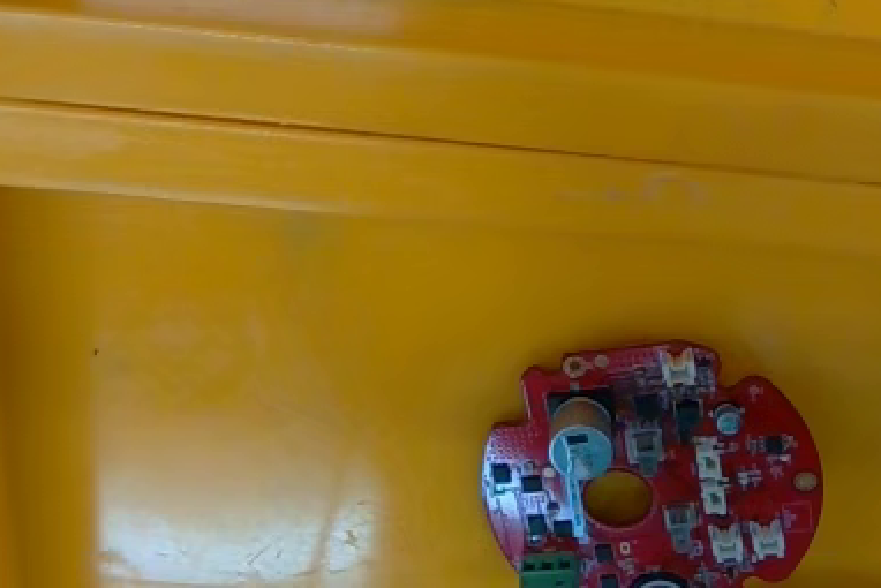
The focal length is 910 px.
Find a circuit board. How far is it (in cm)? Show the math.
Position in the image: (723, 490)
Edges: (482, 481), (821, 489)
Size in pixels = sqrt((821 - 482)^2 + (489 - 481)^2) = 339 px
Physical size ≈ 9.1 cm
Depth = focal length * physical size / size in pixels = 910 * 9.1 / 339 = 24.4 cm
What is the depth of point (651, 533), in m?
0.25
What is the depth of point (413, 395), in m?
0.24
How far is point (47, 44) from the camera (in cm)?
15.0
